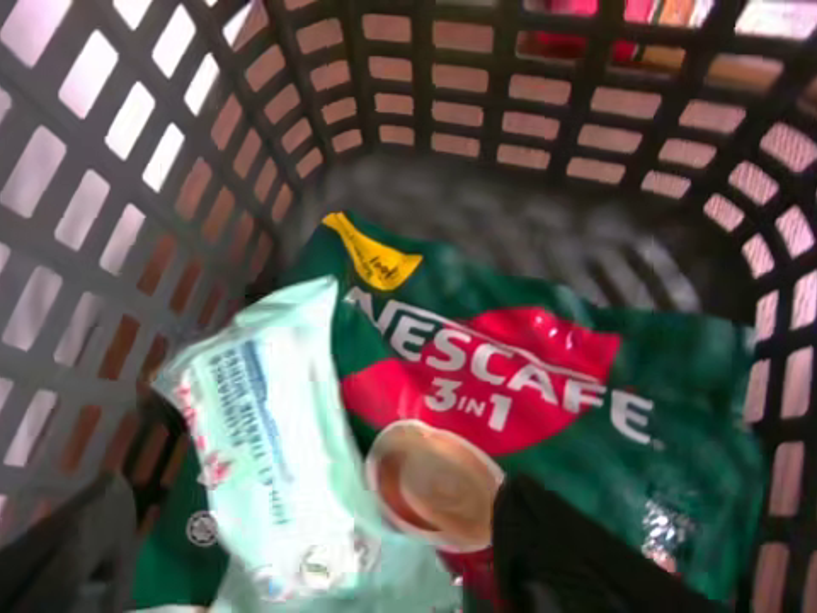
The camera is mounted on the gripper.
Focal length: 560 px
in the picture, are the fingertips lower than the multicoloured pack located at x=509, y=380 yes
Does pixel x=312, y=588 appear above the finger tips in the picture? no
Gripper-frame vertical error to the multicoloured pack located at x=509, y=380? 1.8 inches down
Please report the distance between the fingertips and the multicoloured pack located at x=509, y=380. 5.4 inches
